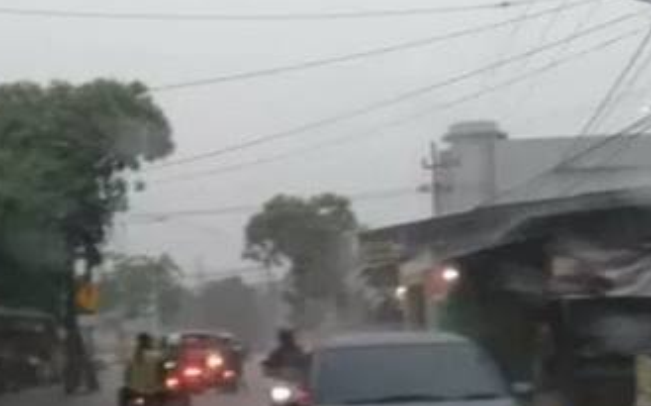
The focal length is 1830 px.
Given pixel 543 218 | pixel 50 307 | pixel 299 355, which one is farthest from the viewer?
pixel 50 307

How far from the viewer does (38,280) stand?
4997 cm

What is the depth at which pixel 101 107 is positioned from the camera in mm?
50691

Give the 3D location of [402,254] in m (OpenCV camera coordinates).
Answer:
(2.30, 1.54, 54.67)

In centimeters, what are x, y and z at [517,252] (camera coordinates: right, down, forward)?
(357, 92, 3406)

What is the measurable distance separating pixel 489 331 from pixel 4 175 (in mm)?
14723

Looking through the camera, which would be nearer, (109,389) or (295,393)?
(295,393)

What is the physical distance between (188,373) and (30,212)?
5974 mm

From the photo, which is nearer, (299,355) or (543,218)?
(299,355)

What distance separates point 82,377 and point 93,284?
3.43 m

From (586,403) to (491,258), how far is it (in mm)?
5795

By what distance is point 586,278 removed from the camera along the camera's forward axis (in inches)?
1206

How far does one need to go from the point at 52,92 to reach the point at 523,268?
20643 millimetres

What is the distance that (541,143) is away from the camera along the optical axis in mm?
66816

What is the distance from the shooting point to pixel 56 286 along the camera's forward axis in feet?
165

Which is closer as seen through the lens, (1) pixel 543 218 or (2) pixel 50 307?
(1) pixel 543 218

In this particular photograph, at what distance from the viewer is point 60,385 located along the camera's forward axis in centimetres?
5922

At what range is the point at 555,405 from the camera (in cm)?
3048

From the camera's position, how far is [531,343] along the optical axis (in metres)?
36.6

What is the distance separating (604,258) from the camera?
30889 mm

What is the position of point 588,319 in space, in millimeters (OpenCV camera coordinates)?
(4469, 1983, 31073)

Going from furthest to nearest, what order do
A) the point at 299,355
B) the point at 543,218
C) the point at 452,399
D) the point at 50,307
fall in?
the point at 50,307 → the point at 543,218 → the point at 299,355 → the point at 452,399

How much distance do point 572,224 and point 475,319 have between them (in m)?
7.10
